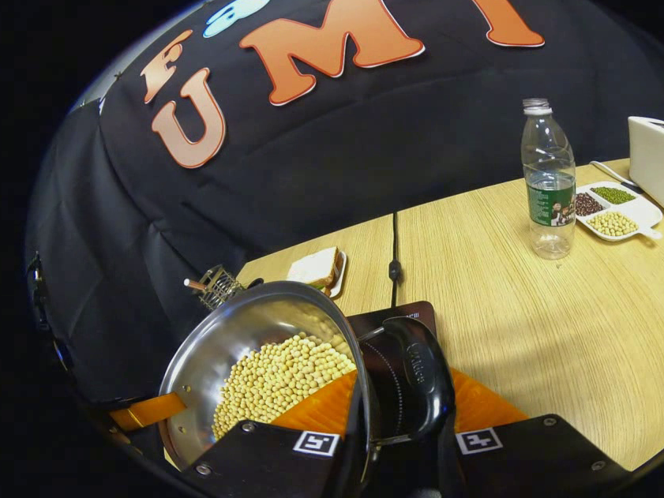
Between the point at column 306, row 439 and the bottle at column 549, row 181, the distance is 290 mm.
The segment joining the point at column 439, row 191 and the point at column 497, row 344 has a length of 426 mm.
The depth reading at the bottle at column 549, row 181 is 170 mm.
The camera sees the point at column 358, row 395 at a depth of 102 mm.
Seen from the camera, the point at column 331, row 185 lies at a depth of 563 mm.
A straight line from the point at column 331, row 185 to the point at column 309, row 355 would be 444 mm long.
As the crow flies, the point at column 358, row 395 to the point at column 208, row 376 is 229 mm.
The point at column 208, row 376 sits 236 mm from the camera.
